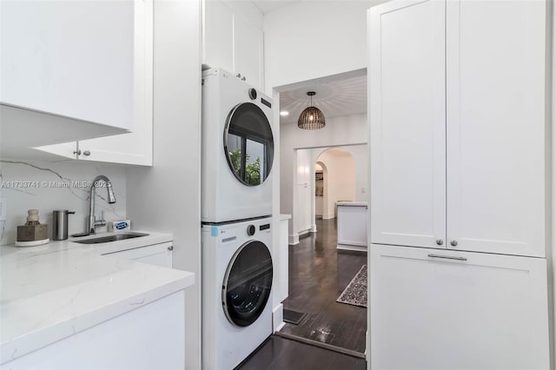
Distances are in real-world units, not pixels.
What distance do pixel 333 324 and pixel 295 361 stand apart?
634 mm

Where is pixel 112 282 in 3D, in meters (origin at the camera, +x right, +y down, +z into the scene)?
(-0.48, 0.28, 0.75)

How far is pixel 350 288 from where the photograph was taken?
3238mm

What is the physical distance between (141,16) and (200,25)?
1.62 ft

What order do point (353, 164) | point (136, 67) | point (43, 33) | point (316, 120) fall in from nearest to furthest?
point (43, 33)
point (136, 67)
point (316, 120)
point (353, 164)

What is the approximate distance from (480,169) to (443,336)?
86 centimetres

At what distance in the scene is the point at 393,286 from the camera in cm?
144

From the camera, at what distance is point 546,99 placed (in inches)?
45.9

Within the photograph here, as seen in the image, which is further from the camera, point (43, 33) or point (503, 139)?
point (503, 139)

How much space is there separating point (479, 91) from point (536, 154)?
0.38 meters

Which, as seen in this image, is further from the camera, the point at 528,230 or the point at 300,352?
the point at 300,352

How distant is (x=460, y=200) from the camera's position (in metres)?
1.30

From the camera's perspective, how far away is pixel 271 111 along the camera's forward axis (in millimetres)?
2232

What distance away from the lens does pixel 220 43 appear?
72.2 inches

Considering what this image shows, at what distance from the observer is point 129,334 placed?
670mm

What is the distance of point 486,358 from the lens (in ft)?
4.07

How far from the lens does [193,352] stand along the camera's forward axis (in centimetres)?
166

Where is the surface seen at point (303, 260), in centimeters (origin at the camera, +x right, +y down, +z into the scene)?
(45, 133, 459)

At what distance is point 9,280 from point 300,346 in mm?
1900

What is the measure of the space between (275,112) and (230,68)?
1.88 feet

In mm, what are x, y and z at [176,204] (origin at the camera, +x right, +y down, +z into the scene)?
(-683, 132, 1751)

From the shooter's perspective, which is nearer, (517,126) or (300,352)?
(517,126)

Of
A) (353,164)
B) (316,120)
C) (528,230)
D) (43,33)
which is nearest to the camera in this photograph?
(43,33)
